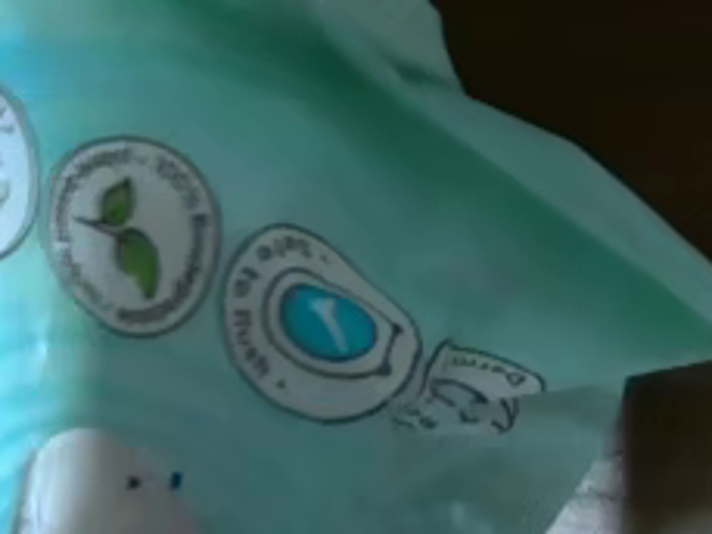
[INFO] depth at point x=231, y=88: 8.0 centimetres
[INFO] point x=79, y=454 z-depth: 8.1 centimetres
[INFO] camera range to point x=582, y=259: 8.5 centimetres
[INFO] point x=184, y=125–point x=582, y=259 distance: 3.4 centimetres
